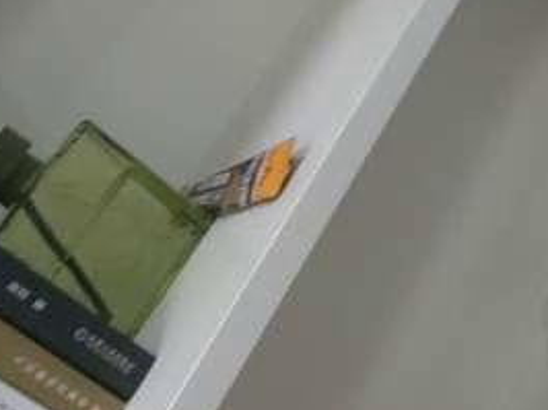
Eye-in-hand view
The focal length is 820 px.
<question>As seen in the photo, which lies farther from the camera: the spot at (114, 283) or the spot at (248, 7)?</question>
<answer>The spot at (248, 7)</answer>
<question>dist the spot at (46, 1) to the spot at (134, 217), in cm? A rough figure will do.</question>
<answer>22 cm</answer>
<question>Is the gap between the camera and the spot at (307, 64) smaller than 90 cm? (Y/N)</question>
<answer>Y</answer>
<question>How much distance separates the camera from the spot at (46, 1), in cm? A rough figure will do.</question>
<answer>58 cm</answer>
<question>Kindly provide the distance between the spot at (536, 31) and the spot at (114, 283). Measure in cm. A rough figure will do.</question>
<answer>55 cm</answer>
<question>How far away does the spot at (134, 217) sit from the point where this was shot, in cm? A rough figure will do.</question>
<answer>44 cm</answer>
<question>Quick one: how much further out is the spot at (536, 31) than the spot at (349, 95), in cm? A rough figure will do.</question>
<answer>40 cm</answer>
